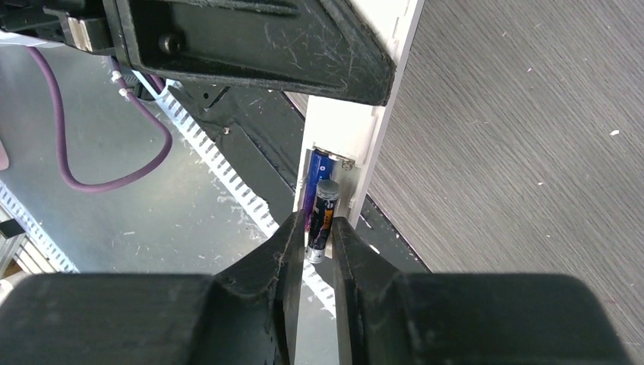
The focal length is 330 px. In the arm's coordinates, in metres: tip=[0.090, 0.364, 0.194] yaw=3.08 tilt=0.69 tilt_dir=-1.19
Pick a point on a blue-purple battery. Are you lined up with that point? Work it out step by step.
Blue-purple battery: pixel (320, 166)
Spot straight below the gripper: (317, 220)
Offset right in the picture ≈ 0.004 m
Offset up in the picture ≈ 0.027 m
Picture right, in the arm's axes = (cos(yaw), sin(yaw)) = (cos(3.08), sin(3.08)) = (-0.998, 0.062)
Picture up, in the arm's axes = (-sin(yaw), cos(yaw)) = (-0.062, -0.998)
Move = offset right × picture right + offset up × picture up = 0.004 × (-0.998, 0.062) + 0.027 × (-0.062, -0.998) = (-0.006, -0.027) m
New position = tip + move = (0.090, 0.364) + (-0.006, -0.027) = (0.084, 0.337) m
Length of the move = √((-0.006)² + (-0.027)²) = 0.028 m
Lined up (within 0.02 m)? 0.028 ≥ 0.02, so no
